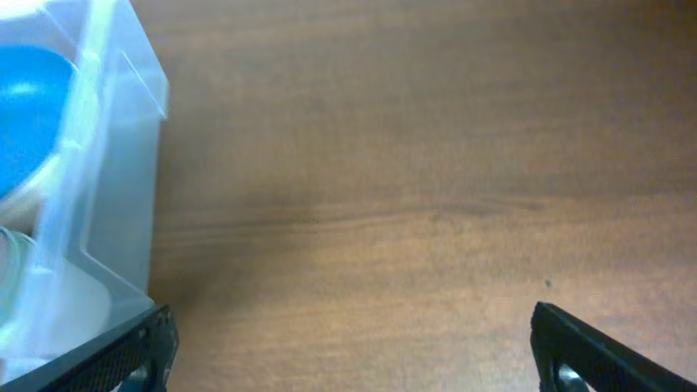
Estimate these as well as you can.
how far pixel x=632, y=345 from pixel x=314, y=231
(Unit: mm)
267 mm
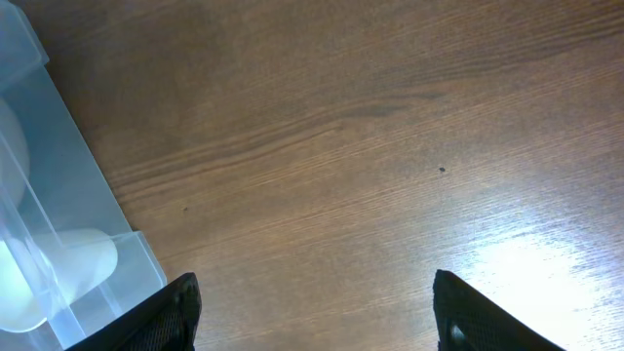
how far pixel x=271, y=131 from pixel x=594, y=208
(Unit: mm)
315 mm
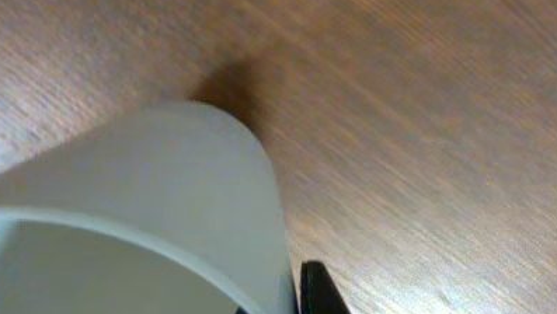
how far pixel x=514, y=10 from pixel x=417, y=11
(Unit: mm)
31 mm
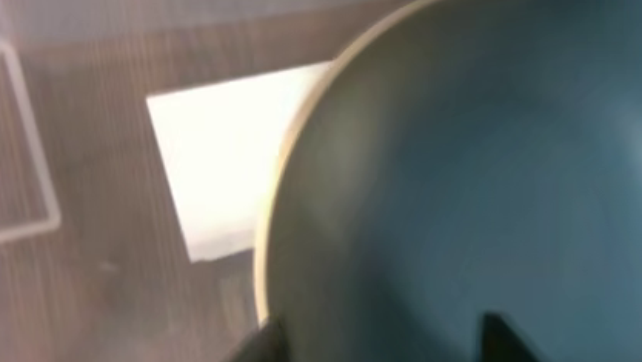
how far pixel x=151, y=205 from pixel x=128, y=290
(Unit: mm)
36 mm
